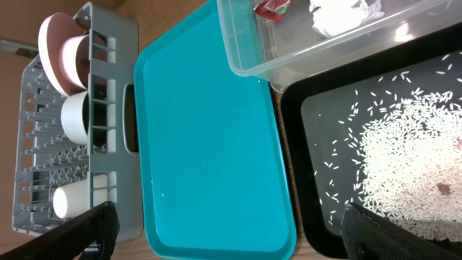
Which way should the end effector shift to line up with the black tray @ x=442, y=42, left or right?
Right.
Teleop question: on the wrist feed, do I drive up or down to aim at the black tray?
Up.
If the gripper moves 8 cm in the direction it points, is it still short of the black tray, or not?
Yes.
